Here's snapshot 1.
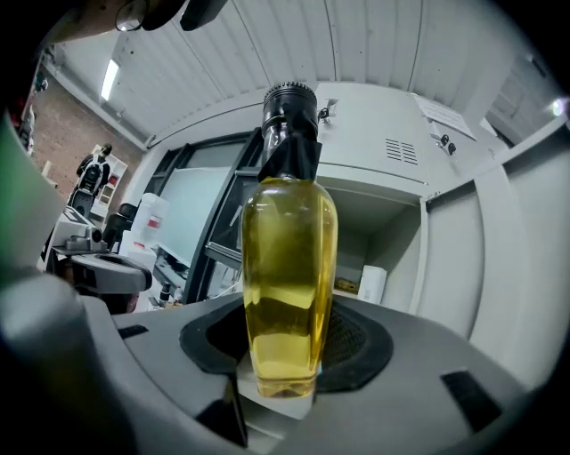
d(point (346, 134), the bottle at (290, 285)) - 0.328 meters
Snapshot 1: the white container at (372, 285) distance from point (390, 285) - 0.074 meters
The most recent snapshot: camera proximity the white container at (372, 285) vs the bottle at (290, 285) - The bottle
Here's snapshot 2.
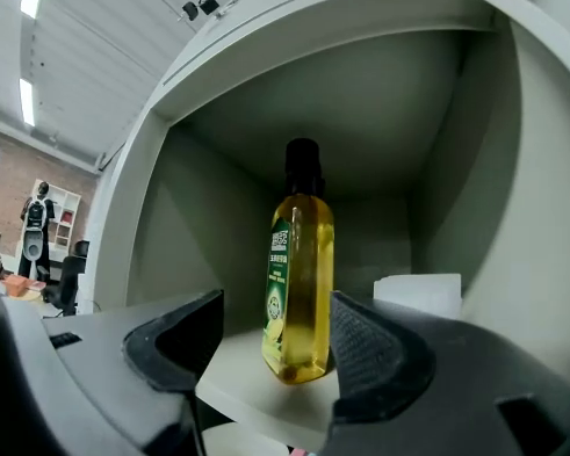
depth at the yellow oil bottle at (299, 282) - 0.126 meters
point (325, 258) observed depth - 0.134 meters
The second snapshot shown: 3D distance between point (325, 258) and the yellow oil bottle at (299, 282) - 0.028 meters
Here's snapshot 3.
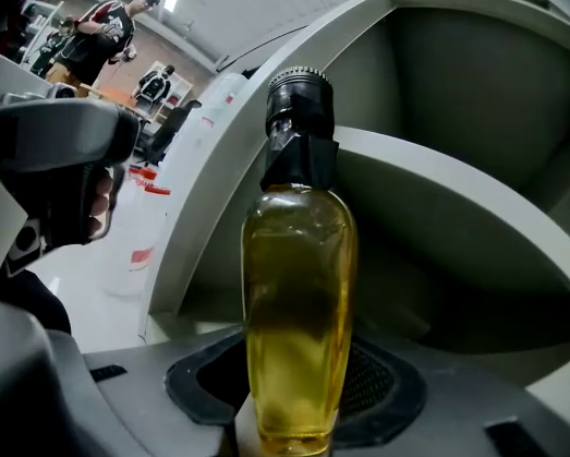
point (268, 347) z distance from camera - 0.056 meters
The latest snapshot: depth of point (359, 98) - 0.170 meters
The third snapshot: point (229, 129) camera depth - 0.093 meters
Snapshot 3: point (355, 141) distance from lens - 0.102 meters
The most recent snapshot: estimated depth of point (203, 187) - 0.100 meters
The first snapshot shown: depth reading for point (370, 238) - 0.502 meters
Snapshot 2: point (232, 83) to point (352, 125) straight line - 0.125 meters
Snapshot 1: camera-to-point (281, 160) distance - 0.073 meters
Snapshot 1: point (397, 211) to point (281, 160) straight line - 0.343 meters
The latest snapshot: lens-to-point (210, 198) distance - 0.105 meters
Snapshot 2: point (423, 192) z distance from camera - 0.251 meters
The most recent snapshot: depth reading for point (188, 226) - 0.105 meters
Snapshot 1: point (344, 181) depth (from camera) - 0.226 meters
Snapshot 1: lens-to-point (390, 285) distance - 0.255 meters
